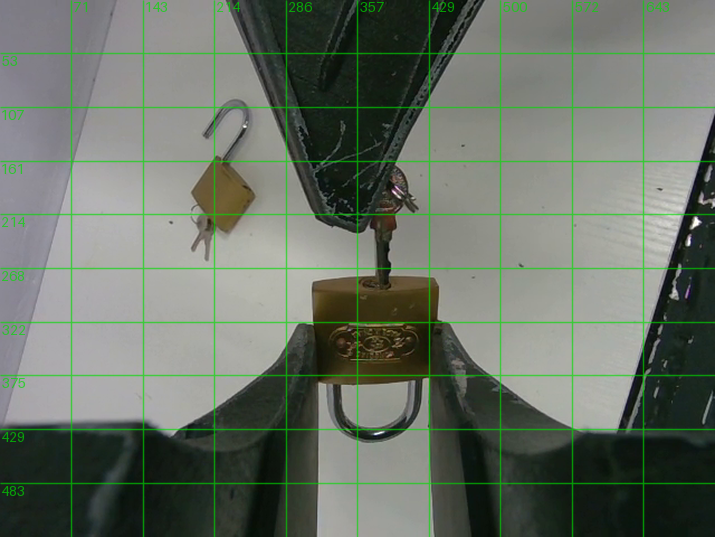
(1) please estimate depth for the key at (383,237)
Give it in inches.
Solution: 5.5
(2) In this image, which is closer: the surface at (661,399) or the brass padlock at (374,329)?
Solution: brass padlock at (374,329)
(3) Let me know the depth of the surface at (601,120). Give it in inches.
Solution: 13.5
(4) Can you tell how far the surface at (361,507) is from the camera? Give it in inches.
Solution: 16.0
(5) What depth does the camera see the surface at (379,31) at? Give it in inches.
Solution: 4.2
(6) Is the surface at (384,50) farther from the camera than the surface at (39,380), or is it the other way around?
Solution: surface at (39,380)
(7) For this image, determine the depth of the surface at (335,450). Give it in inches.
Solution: 3.7
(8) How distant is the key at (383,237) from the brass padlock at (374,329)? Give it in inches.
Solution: 1.0
